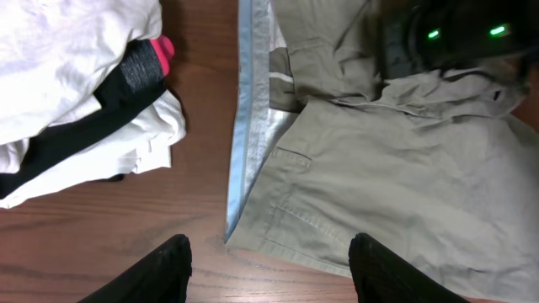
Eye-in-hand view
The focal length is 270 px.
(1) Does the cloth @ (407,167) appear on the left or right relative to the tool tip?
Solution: right
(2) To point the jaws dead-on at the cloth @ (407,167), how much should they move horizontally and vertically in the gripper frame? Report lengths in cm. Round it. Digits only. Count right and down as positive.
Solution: [18, 11]
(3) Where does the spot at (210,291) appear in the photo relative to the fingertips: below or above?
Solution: below
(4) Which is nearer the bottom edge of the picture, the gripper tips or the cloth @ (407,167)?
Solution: the gripper tips
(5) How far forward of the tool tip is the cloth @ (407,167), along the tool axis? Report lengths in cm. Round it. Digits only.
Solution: 25
